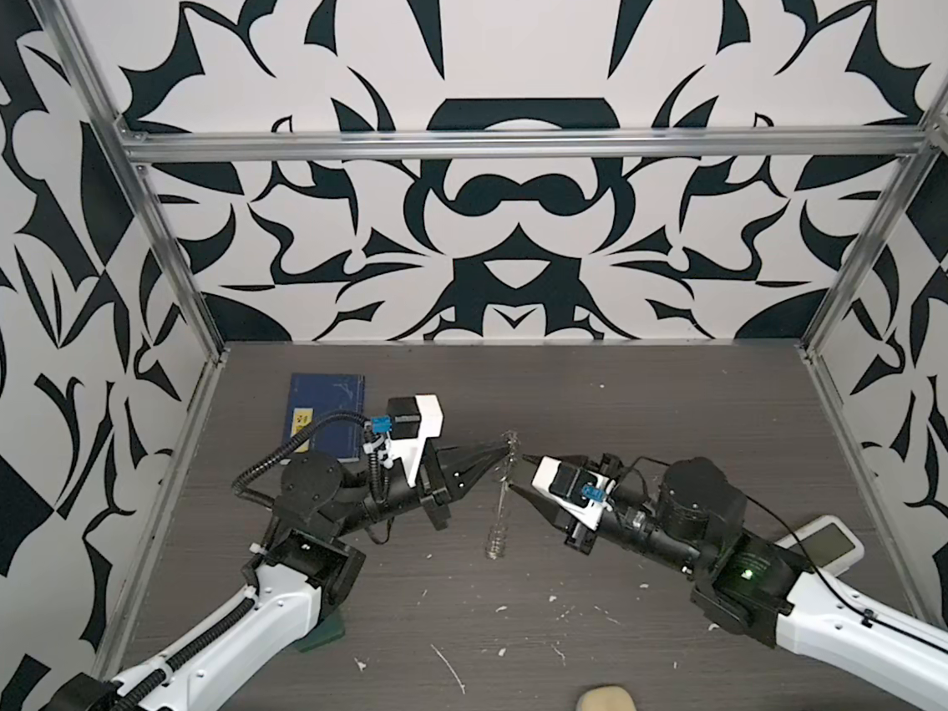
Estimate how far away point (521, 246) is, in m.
1.110
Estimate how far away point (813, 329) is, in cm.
123.7
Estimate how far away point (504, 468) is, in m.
0.666
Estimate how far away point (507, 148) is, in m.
0.942
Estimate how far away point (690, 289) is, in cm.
118.7
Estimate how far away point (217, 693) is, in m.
0.491
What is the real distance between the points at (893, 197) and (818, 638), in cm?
81.4
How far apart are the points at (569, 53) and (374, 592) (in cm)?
80.5
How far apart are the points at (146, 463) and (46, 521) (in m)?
0.239
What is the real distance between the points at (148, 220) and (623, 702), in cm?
100.7
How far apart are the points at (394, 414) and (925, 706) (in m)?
0.475
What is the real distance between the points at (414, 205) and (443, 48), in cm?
25.3
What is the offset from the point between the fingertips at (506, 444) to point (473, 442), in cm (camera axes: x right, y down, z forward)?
-3.5, -0.2, -1.4
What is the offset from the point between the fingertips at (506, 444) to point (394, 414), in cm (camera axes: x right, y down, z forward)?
-10.3, -3.2, -9.8
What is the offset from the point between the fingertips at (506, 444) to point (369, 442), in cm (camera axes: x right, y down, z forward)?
-12.8, -0.6, -8.1
